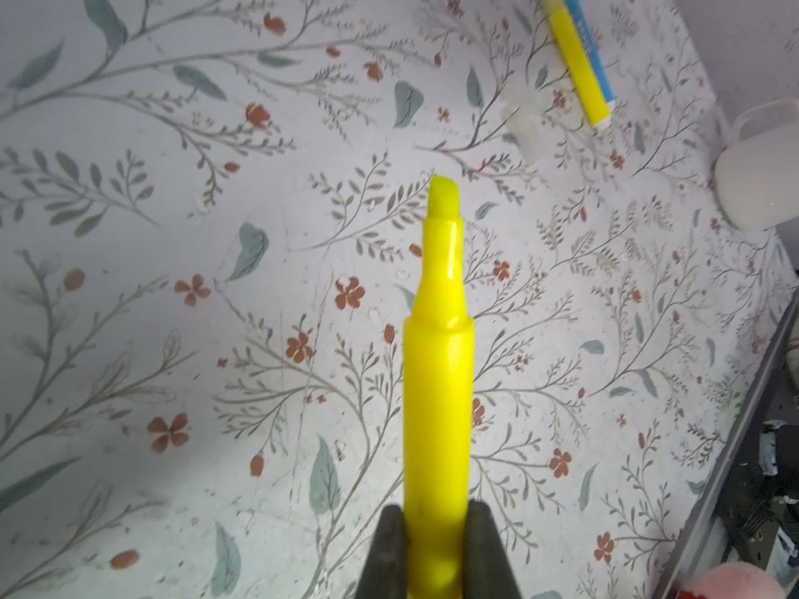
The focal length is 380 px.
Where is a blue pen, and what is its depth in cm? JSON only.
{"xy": [575, 7], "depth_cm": 32.5}
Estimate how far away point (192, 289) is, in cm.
16.0
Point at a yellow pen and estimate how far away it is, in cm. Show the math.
Position in the image: (438, 333)
Endpoints: (403, 414), (470, 415)
Span in the image = √((470 - 403)² + (415 - 414)²) = 67 px
Actual span ≈ 1.3 cm
Distance from the camera = focal length × actual span / span in the image = 380 × 1.3 / 67 = 7.4 cm
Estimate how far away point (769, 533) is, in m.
0.331
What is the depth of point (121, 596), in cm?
13.3
